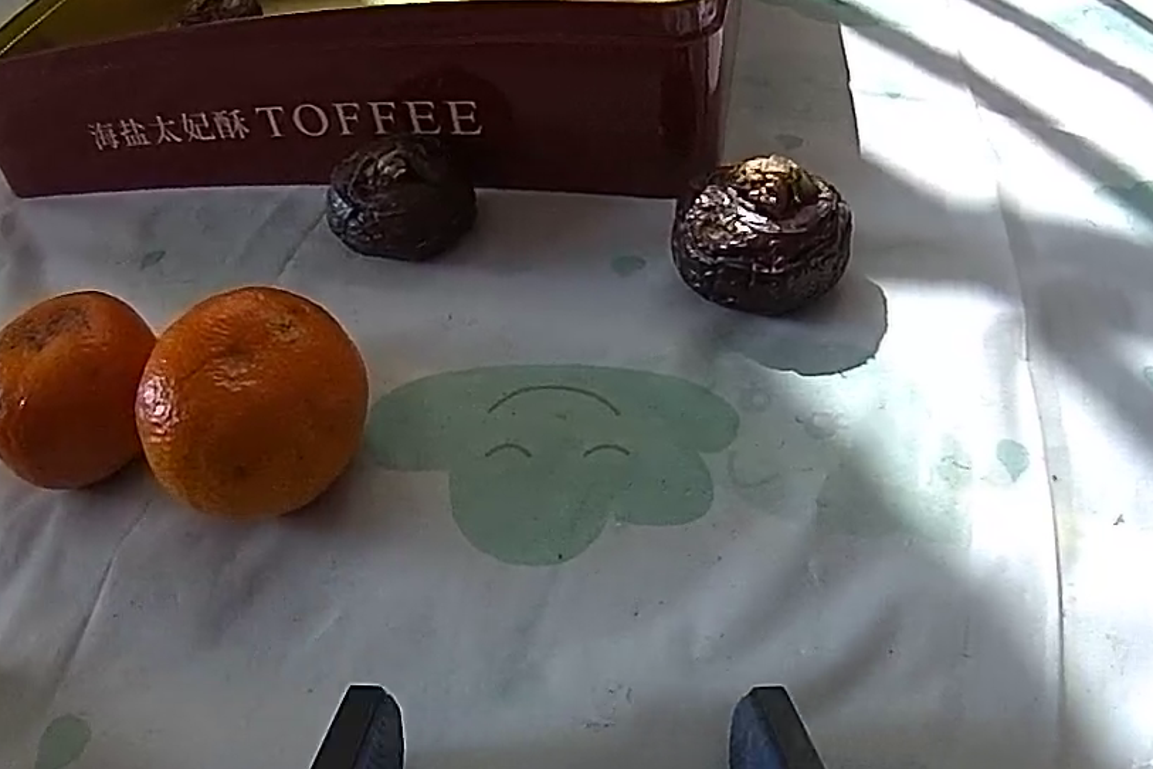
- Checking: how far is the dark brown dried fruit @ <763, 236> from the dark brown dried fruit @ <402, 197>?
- 3 inches.
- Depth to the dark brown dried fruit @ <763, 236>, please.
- 6 inches.
